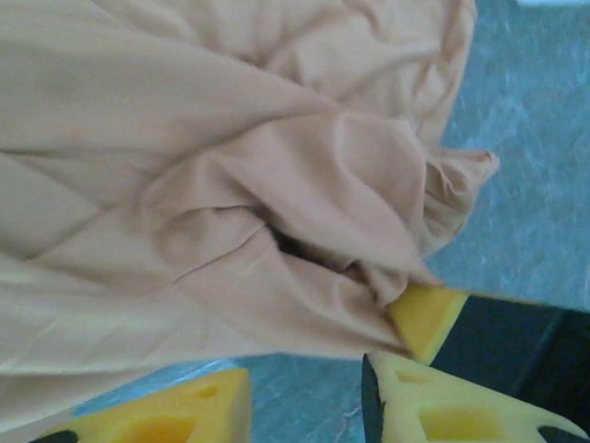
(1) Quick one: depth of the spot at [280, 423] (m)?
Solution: The spot at [280, 423] sits about 0.254 meters away.
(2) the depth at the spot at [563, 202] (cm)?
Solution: Around 42.4 centimeters.
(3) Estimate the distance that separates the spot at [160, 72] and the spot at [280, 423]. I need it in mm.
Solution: Close to 191 millimeters.
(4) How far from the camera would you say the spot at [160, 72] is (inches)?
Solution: The spot at [160, 72] sits about 7.9 inches away.
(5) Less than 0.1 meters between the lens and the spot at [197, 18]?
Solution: no
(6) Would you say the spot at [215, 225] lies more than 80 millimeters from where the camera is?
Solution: yes
